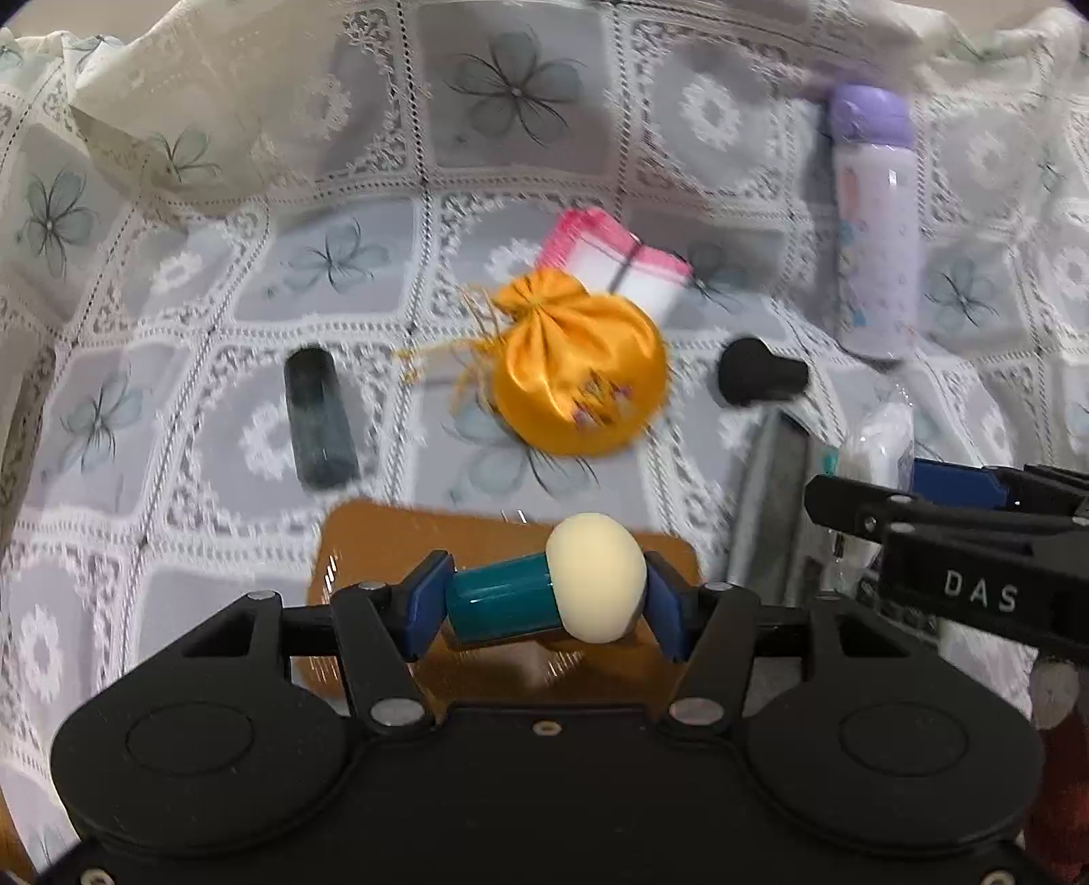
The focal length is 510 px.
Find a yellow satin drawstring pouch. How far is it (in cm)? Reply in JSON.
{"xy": [580, 369], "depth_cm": 21.5}
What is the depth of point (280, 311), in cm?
26.7
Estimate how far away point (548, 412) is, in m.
0.217
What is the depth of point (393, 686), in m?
0.065
